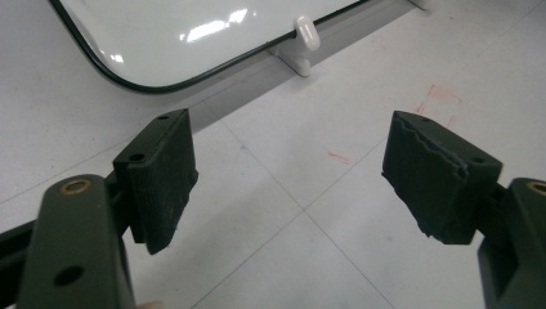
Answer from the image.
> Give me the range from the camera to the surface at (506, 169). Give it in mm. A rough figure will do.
180 mm
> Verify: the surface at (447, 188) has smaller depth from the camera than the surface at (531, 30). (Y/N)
Y
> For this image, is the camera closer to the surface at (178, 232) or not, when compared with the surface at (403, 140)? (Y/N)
N
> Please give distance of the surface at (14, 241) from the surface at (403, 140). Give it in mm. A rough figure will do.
110 mm
